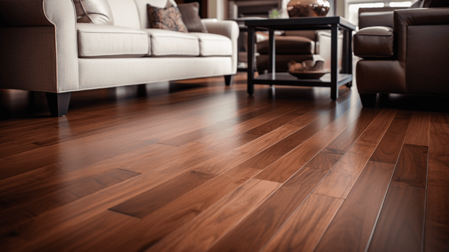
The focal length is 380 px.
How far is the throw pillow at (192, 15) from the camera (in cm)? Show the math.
Edge pixels: (177, 4), (207, 32)
Actual size ≈ 38.7 cm
Size in the image = √((207 - 177)² + (32 - 4)²) = 41 px
Distance = focal length · actual size / size in the image = 380 · 38.7 / 41 = 358.7 cm
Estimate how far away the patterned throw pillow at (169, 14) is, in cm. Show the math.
Edge pixels: (147, 4), (188, 31)
Actual size ≈ 43.0 cm
Size in the image = √((188 - 147)² + (31 - 4)²) = 49 px
Distance = focal length · actual size / size in the image = 380 · 43.0 / 49 = 333.5 cm
